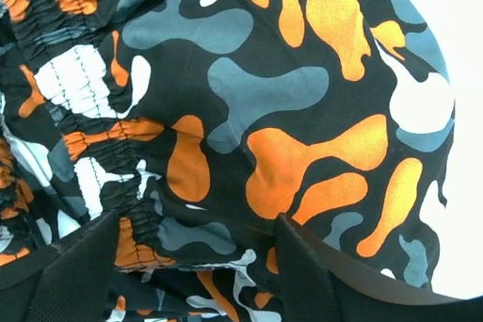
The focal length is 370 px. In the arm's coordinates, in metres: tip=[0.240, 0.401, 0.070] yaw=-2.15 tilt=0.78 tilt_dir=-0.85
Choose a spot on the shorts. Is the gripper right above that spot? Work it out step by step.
Shorts: pixel (277, 92)
Going straight down, the gripper lands at: (194, 221)
Offset right in the picture ≈ 0.030 m
Offset up in the picture ≈ 0.051 m
Picture right, in the arm's axes = (cos(yaw), sin(yaw)) = (cos(-2.15), sin(-2.15)) = (-0.547, -0.837)
Picture up, in the arm's axes = (-sin(yaw), cos(yaw)) = (0.837, -0.547)
Move = offset right * picture right + offset up * picture up = 0.030 * (-0.547, -0.837) + 0.051 * (0.837, -0.547) = (0.026, -0.053) m
Target = tip + move = (0.240, 0.401) + (0.026, -0.053) = (0.266, 0.348) m
Distance to move = sqrt(0.026^2 + (-0.053)^2) = 0.059 m
Lined up (within 0.02 m)? 0.059 >= 0.02, so no
